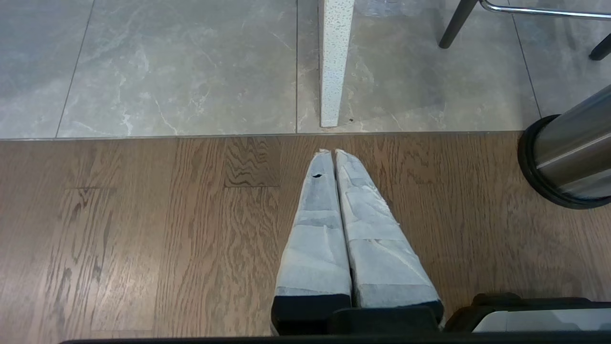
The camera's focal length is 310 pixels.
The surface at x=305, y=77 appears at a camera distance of 0.83 metres.
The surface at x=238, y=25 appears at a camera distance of 0.90 metres.
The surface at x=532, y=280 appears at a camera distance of 0.65 metres.
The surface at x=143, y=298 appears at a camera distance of 0.66 metres.
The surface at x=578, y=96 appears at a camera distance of 0.78 metres.
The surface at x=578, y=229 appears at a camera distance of 0.68 metres.
